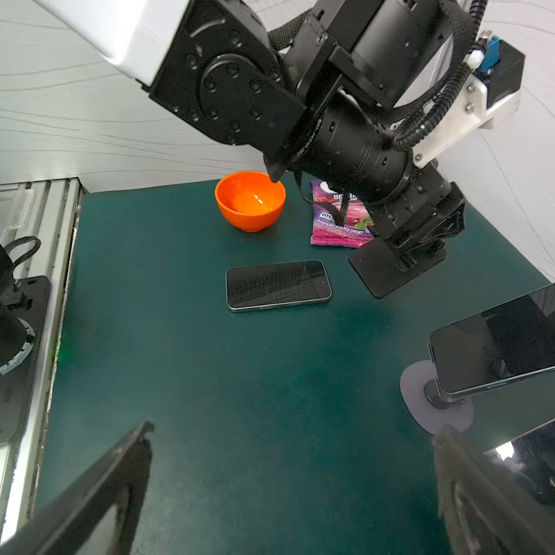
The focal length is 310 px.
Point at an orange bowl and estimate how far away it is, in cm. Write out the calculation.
Location: (249, 199)
Opposite edges: (219, 181), (279, 216)
Span in pixels = √((279 - 219)² + (216 - 181)²) = 69 px
Real span ≈ 11.6 cm
Distance = focal length · real span / span in pixels = 310 · 11.6 / 69 = 52.1 cm
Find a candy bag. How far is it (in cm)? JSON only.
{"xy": [333, 236], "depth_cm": 51.4}
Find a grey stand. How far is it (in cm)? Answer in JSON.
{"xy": [453, 415], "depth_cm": 36.0}
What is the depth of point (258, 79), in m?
0.164
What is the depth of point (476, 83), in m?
0.227
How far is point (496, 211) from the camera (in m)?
0.611
